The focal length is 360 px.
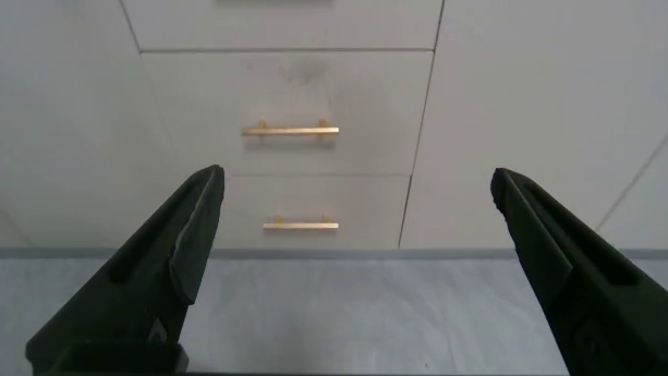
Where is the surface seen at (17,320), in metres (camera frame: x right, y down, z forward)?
(-0.745, 0.313, 0.831)

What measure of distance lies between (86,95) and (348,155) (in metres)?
0.426

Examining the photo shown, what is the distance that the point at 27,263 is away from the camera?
0.942 metres

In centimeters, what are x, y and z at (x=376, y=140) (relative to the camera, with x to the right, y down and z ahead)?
(7.3, -8.3, 61.5)

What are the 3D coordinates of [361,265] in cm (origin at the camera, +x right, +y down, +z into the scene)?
(6.8, 19.5, 89.3)

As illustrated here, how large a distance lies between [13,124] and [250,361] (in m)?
0.613

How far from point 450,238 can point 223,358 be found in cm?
56.6

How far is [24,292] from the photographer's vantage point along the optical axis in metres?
0.882

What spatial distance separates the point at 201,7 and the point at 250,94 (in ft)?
0.440

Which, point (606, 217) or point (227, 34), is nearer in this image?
point (227, 34)

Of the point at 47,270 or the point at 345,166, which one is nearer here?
the point at 345,166

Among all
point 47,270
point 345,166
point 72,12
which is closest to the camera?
point 72,12

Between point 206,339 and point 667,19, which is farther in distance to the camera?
point 206,339

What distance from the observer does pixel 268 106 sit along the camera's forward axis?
56.0 centimetres

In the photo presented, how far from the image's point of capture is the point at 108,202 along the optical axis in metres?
0.722

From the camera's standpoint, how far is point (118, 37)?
18.81 inches

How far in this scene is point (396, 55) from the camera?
1.668 feet

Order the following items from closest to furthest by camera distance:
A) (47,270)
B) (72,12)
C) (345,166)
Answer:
(72,12) < (345,166) < (47,270)

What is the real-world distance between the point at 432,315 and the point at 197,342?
20.69 inches

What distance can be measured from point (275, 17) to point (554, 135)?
0.506 m

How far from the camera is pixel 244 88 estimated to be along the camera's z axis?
1.764 feet

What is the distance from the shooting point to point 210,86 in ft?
1.749

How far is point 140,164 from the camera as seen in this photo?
2.108 feet
